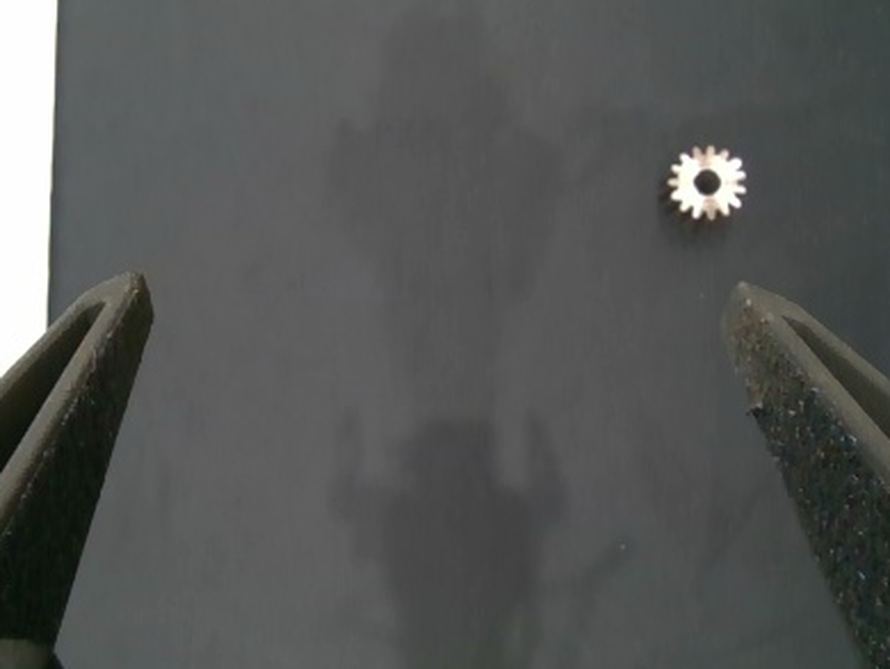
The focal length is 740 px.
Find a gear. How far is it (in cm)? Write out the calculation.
Location: (708, 176)
Opposite edges: (669, 183), (740, 183)
Size in pixels = 740 - 669 = 71 px
Actual size ≈ 3.8 cm
Distance from the camera = focal length · actual size / size in pixels = 740 · 3.8 / 71 = 39.6 cm
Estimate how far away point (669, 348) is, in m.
0.428
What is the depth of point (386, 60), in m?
0.460
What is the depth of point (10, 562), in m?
0.075
